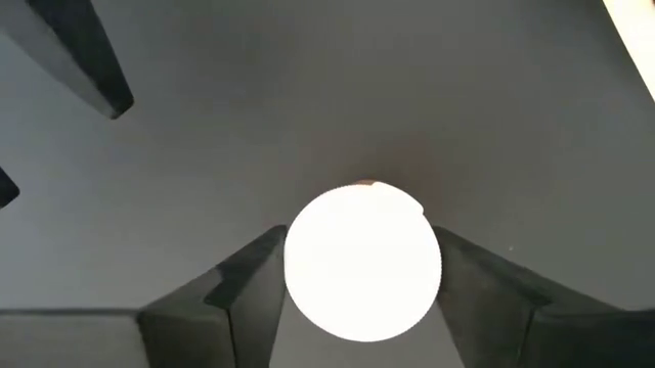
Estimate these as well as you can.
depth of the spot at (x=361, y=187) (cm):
9.2
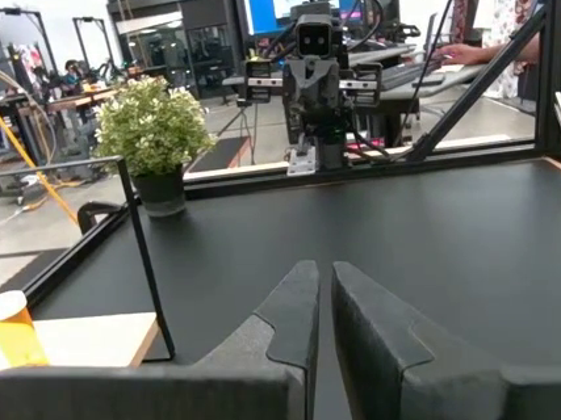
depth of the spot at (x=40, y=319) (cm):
46.9
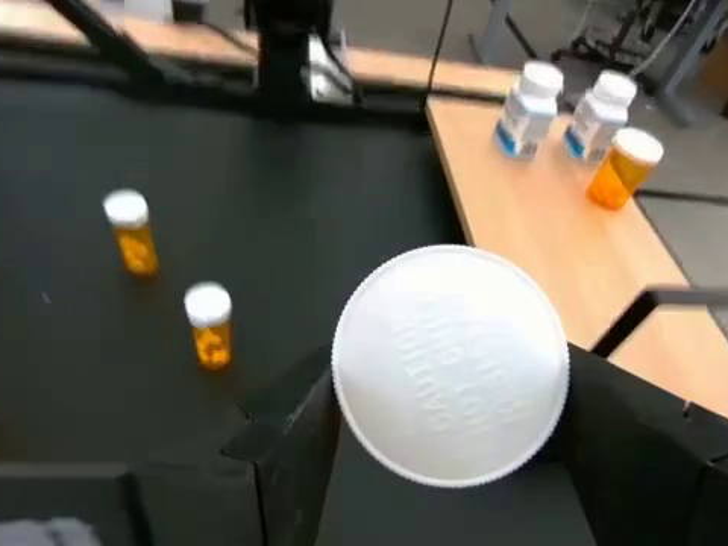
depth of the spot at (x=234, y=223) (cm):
43.8
